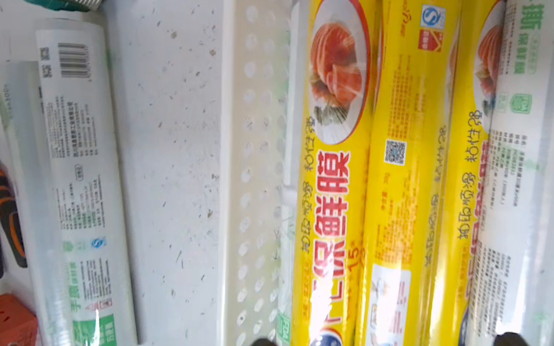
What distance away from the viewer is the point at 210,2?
316 mm

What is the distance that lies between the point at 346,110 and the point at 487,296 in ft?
0.406

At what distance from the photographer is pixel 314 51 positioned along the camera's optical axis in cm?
18.8

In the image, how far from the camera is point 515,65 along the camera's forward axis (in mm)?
157

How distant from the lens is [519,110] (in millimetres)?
157

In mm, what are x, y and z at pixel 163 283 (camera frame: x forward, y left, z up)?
(392, 101, -97)

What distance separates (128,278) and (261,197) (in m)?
0.222

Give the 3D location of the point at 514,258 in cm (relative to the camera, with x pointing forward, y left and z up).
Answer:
(16.8, -12.5, -4.4)

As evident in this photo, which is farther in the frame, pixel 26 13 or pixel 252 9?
pixel 26 13

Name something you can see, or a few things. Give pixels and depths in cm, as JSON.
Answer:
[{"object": "yellow rolls", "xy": [335, 118], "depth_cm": 18.6}]

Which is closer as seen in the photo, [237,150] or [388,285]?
[388,285]

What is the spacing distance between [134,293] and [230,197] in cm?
23.6

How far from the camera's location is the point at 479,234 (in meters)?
0.186

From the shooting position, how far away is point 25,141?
0.399m

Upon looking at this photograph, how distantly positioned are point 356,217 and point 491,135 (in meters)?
0.086

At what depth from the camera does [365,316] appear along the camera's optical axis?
0.646 feet

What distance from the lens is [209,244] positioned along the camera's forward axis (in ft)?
1.159

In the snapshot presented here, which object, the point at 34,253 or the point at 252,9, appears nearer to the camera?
the point at 252,9
